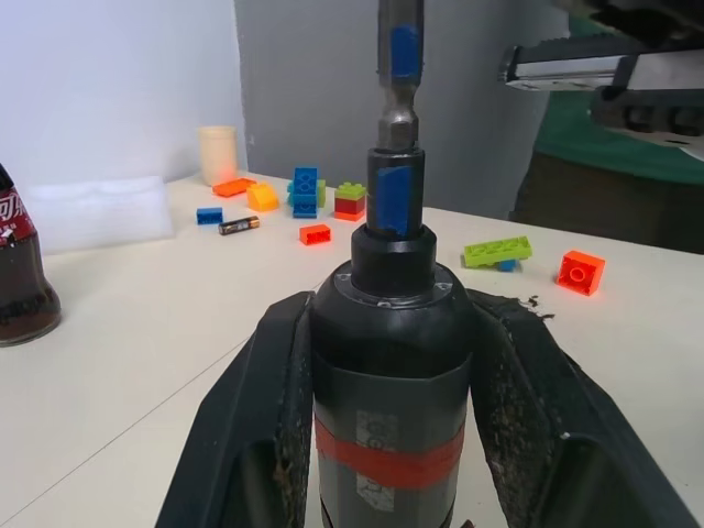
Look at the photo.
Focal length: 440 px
Which one is deeper in the image, pixel (169, 499) or the electric screwdriver @ (385, 375)?
Answer: electric screwdriver @ (385, 375)
What distance separates pixel (360, 512) from the camera in m?
Answer: 0.09
Would pixel (297, 339) be more than 0.03 meters from the camera in this shot?
Answer: Yep.
Which is closest to the camera between pixel (470, 339) and pixel (221, 143)?
Answer: pixel (470, 339)
Measure the electric screwdriver @ (385, 375) to pixel (394, 220), straight line. I need it in m.
Answer: 0.03
